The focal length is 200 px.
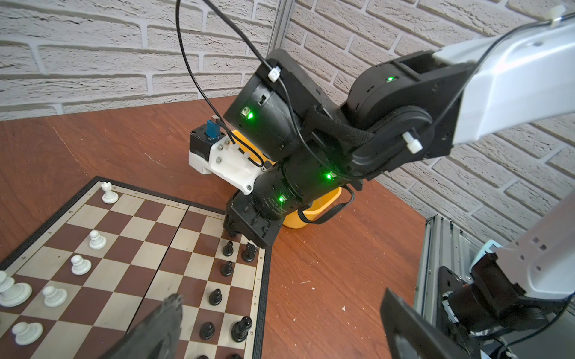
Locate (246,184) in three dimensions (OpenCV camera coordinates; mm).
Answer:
(-42, -3, 237)

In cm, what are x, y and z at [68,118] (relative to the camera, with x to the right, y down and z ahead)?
(-42.0, -12.7, 39.5)

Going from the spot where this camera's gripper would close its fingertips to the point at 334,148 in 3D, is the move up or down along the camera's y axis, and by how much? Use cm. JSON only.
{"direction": "up", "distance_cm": 8.2}

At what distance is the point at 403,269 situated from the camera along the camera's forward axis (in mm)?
432

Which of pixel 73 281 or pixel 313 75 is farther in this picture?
pixel 313 75

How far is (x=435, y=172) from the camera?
1.949 feet

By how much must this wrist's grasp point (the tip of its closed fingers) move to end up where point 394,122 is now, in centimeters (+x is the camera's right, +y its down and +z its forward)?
(7.6, -9.2, 4.2)

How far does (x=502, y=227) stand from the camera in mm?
549

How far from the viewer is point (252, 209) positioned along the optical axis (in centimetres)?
23.7

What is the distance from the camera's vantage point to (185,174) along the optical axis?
0.400m

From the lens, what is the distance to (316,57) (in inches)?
26.35

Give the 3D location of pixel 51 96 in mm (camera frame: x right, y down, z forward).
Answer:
(-431, -159, 375)

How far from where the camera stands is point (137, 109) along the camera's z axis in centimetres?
48.2

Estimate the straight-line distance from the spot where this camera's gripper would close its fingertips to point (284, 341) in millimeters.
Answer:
223

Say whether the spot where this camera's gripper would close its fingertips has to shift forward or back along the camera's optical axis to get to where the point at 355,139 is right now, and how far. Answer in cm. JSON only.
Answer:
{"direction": "forward", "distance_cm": 5.6}

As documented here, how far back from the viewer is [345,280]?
363 mm

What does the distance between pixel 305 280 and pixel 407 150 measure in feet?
0.856

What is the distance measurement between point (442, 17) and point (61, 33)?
0.769 metres

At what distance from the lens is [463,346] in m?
0.337

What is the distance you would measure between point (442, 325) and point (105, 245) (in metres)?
0.549

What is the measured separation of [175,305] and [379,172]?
15.6 cm

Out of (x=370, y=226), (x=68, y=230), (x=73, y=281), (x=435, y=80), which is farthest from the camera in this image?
(x=370, y=226)

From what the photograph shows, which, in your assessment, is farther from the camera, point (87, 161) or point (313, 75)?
point (313, 75)

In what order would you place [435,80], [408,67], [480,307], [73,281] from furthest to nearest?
[480,307], [73,281], [408,67], [435,80]

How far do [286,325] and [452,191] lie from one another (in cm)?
60.1

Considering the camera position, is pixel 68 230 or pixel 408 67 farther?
pixel 68 230

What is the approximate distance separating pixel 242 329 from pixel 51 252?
0.775 feet
